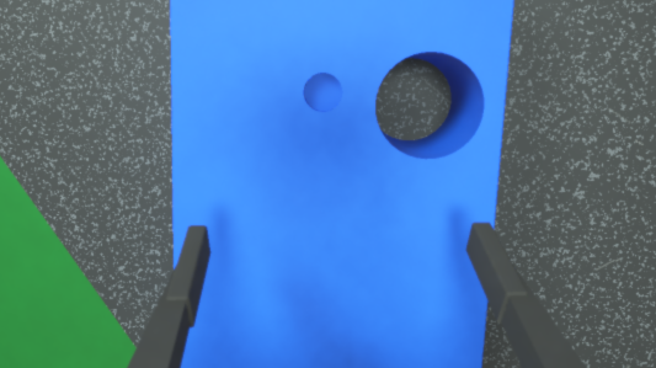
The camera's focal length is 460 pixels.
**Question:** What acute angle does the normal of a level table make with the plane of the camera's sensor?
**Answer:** Roughly 77°

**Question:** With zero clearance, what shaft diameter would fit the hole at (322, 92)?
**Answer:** Roughly 12 millimetres

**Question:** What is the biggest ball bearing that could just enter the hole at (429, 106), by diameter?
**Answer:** Roughly 33 millimetres

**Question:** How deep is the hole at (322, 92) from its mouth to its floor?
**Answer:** Roughly 4 millimetres

